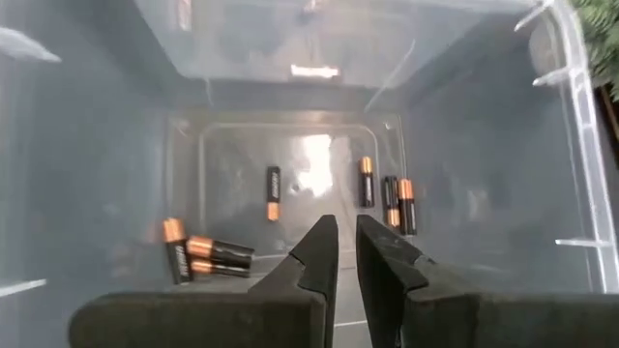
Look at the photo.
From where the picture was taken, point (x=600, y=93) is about 14.5 inches away.
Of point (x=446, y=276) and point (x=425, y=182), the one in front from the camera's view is point (x=446, y=276).
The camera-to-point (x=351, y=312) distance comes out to 10.3 inches.
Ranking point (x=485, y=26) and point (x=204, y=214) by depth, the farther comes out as point (x=204, y=214).
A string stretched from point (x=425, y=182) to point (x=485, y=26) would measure 5.1 inches.
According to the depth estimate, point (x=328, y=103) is 11.2 inches from the camera.
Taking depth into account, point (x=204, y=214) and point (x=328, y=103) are 5.6 inches apart.
